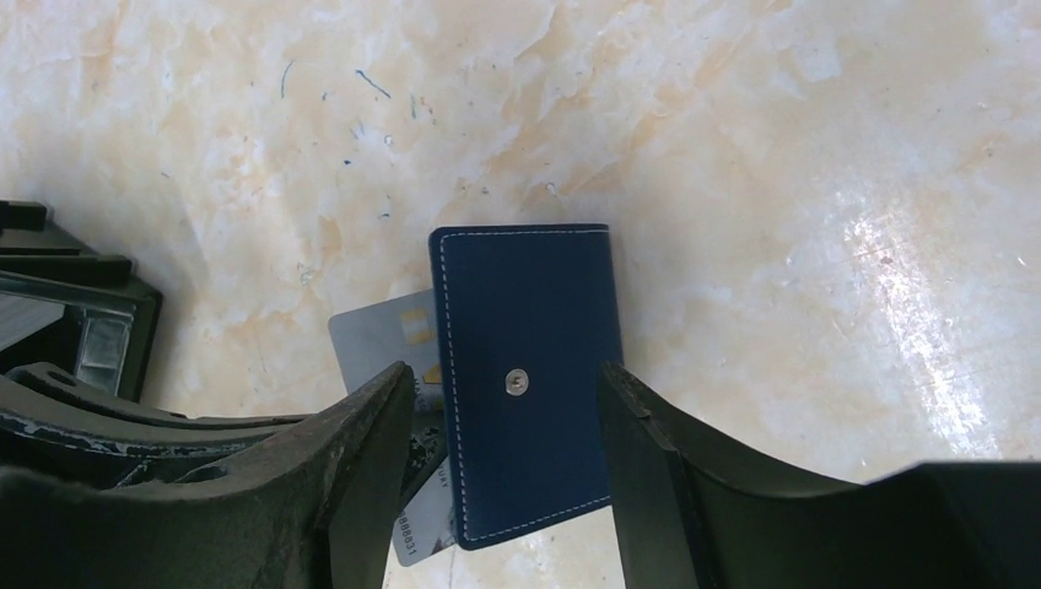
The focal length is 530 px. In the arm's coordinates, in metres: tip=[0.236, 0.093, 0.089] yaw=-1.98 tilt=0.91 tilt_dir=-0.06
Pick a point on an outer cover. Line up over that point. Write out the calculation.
Outer cover: pixel (522, 276)
Where the gripper would land: (544, 357)
Offset right in the image ≈ -0.007 m
Offset up in the image ≈ 0.026 m
Image right, in the arm's axes = (cos(yaw), sin(yaw)) = (cos(-1.98), sin(-1.98)) = (-0.398, -0.917)
Image up, in the arm's axes = (-sin(yaw), cos(yaw)) = (0.917, -0.398)
Move = offset right × image right + offset up × image up = -0.007 × (-0.398, -0.917) + 0.026 × (0.917, -0.398) = (0.027, -0.004) m
Goal = tip + move = (0.236, 0.093) + (0.027, -0.004) = (0.263, 0.089) m
Length of the move = √(0.027² + (-0.004)²) = 0.027 m
Lined up before moving (within 0.02 m)? 0.027 ≥ 0.02, so no
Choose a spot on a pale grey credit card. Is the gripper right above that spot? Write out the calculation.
Pale grey credit card: pixel (384, 334)
Where the gripper would land: (544, 357)
Offset right in the image ≈ -0.043 m
Offset up in the image ≈ 0.008 m
Image right, in the arm's axes = (cos(yaw), sin(yaw)) = (cos(-1.98), sin(-1.98)) = (-0.398, -0.917)
Image up, in the arm's axes = (-sin(yaw), cos(yaw)) = (0.917, -0.398)
Move = offset right × image right + offset up × image up = -0.043 × (-0.398, -0.917) + 0.008 × (0.917, -0.398) = (0.024, 0.036) m
Goal = tip + move = (0.236, 0.093) + (0.024, 0.036) = (0.260, 0.129) m
Length of the move = √(0.024² + 0.036²) = 0.043 m
Lined up (within 0.02 m)? 0.043 ≥ 0.02, so no
